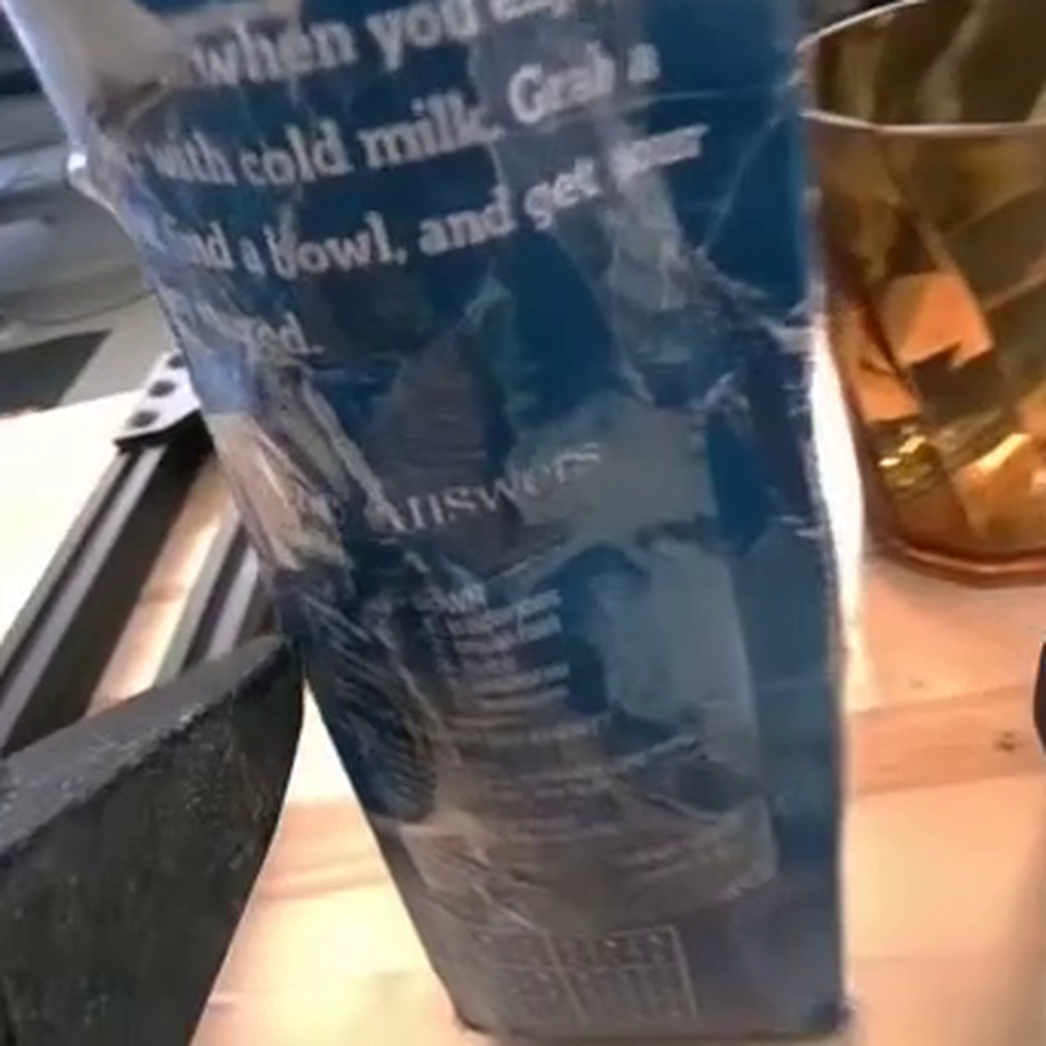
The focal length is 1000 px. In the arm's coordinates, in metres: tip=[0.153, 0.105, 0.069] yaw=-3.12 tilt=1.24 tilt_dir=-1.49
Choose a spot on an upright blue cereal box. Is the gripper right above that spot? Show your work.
Upright blue cereal box: at (548, 558)
Spot straight below the gripper: (675, 678)
Offset right in the picture ≈ -0.010 m
Offset up in the picture ≈ -0.002 m
Picture right, in the arm's axes = (cos(yaw), sin(yaw)) = (cos(-3.12), sin(-3.12)) = (-1.000, -0.022)
Picture up, in the arm's axes = (-sin(yaw), cos(yaw)) = (0.022, -1.000)
Move = offset right × picture right + offset up × picture up = -0.010 × (-1.000, -0.022) + (-0.002) × (0.022, -1.000) = (0.010, 0.002) m
Goal = tip + move = (0.153, 0.105) + (0.010, 0.002) = (0.163, 0.107) m
Length of the move = √(0.010² + 0.002²) = 0.010 m
Lined up (within 0.02 m)? 0.010 < 0.02, so yes
